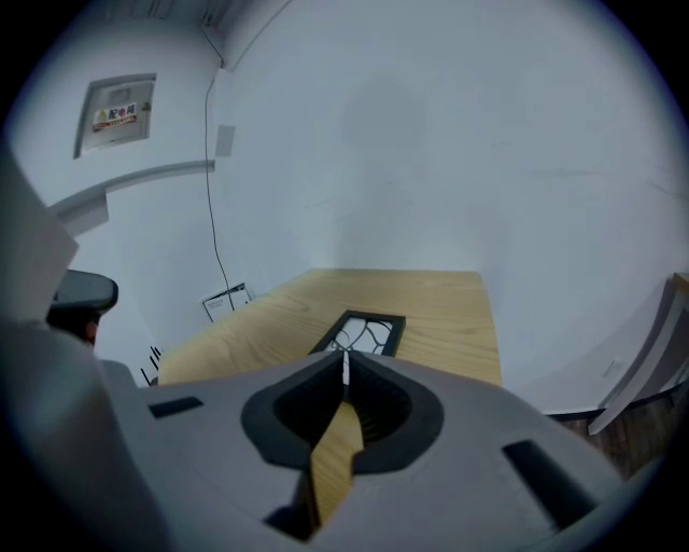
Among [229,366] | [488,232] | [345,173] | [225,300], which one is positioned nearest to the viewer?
[229,366]

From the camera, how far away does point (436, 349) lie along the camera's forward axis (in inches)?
7.67

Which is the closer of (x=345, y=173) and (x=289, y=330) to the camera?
(x=289, y=330)

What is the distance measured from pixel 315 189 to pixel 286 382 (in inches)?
22.60

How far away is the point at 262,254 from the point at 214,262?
0.992ft

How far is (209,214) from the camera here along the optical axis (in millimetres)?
766

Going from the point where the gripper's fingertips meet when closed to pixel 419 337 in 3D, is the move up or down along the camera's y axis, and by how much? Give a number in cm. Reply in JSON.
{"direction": "down", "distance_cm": 4.6}

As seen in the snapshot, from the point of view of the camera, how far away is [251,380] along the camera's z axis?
6.3cm

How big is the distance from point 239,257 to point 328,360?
1.09 meters

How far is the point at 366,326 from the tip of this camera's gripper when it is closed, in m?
0.16

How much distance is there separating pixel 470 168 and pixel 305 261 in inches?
25.55

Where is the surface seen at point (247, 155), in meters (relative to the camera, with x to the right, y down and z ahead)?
(-0.515, -0.610, 0.665)

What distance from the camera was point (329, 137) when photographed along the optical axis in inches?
16.31

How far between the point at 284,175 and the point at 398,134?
45.8 cm

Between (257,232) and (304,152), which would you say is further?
(257,232)

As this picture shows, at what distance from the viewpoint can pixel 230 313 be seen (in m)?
0.43

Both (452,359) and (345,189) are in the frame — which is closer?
(452,359)

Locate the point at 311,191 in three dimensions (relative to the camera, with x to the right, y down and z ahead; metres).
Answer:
(-0.120, -0.287, 0.534)

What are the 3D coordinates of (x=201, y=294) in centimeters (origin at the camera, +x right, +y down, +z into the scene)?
(-83.9, 13.1, 76.3)

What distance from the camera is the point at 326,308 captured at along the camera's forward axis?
0.36 metres

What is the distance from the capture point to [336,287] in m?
0.46

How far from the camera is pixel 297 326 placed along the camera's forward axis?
0.32 meters

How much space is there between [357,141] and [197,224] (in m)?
0.95

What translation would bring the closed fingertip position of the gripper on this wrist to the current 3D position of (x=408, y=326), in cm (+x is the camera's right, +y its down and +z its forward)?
(11.2, 3.7, 14.7)

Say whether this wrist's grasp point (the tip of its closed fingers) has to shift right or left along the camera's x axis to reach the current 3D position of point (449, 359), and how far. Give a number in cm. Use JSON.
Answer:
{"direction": "right", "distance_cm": 14.2}

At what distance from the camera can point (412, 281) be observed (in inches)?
15.26

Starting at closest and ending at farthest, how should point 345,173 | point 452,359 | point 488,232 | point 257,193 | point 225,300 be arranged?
1. point 452,359
2. point 488,232
3. point 345,173
4. point 257,193
5. point 225,300
